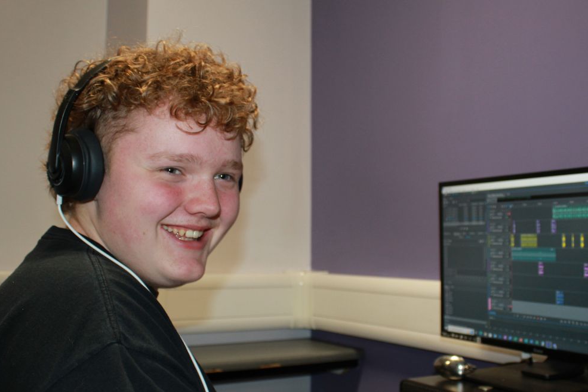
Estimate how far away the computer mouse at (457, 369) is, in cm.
153.1
